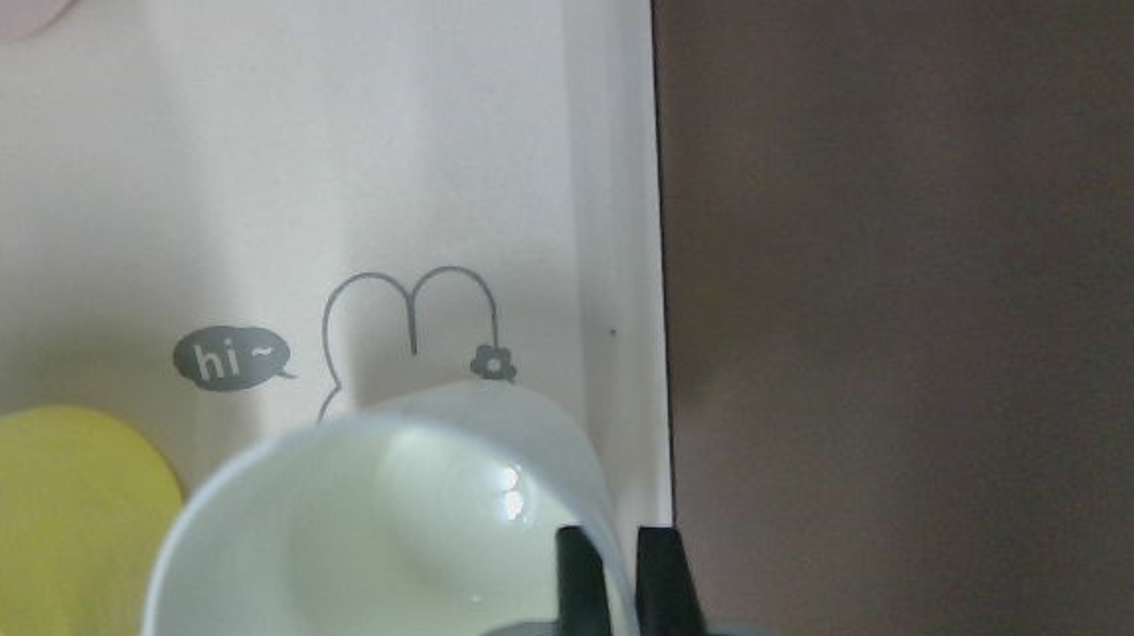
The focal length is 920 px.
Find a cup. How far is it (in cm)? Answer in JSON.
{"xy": [382, 536], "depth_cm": 21.2}
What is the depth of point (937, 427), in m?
0.220
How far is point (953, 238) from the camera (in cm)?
21.3
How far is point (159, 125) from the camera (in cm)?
21.3
